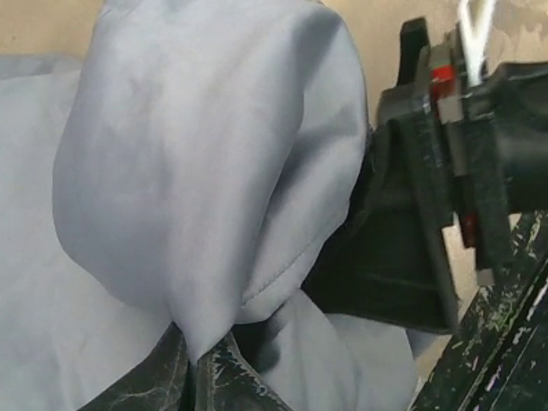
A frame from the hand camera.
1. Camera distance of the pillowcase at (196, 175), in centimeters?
Approx. 14.4 cm
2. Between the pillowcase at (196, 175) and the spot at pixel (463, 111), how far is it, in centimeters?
Approx. 10.0 cm
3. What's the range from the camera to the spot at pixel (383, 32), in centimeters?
Approx. 40.8 cm
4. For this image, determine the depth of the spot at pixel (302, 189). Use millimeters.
Approx. 159 mm
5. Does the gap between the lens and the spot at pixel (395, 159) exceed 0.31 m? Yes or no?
No
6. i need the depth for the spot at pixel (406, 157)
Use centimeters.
Approx. 19.2 cm
